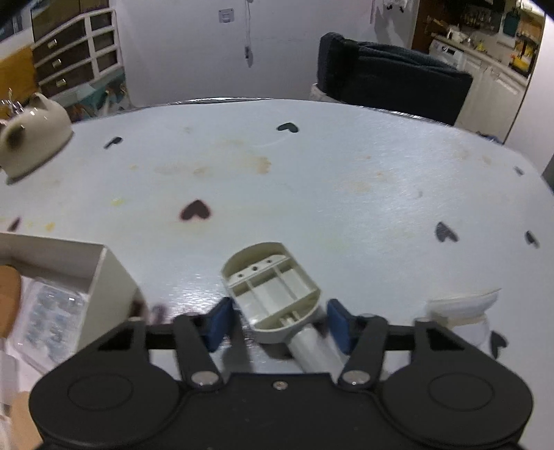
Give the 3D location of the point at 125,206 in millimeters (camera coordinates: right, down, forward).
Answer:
(-156, -34, 221)

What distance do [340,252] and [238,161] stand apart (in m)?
0.146

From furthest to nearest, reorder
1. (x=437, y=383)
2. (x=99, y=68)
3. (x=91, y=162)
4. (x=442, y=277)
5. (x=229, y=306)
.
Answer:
1. (x=99, y=68)
2. (x=91, y=162)
3. (x=442, y=277)
4. (x=229, y=306)
5. (x=437, y=383)

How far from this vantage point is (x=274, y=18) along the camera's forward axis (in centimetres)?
64.6

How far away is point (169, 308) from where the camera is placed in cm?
16.2

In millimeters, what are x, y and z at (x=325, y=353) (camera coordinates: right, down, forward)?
(23, 62, 129)

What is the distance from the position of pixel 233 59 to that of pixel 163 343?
1.004 m

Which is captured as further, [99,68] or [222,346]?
[99,68]

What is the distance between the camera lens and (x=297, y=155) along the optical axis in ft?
0.887

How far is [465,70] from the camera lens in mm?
1425

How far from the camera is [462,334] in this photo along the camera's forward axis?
13.1 centimetres

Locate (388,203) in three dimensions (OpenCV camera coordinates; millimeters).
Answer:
(100, -35, 229)

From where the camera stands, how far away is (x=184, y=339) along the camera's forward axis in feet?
0.241

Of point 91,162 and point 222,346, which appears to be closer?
point 222,346

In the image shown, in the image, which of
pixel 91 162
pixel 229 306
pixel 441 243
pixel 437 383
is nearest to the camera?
pixel 437 383

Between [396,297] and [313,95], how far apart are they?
0.501m

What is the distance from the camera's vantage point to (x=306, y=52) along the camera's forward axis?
744 millimetres

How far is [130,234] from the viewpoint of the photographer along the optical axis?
20.0cm

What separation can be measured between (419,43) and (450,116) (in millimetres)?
2560

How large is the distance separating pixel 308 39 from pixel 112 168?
819 mm

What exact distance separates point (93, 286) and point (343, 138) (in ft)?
0.980

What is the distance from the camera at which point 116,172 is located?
0.255m

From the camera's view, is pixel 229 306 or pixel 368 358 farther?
pixel 229 306
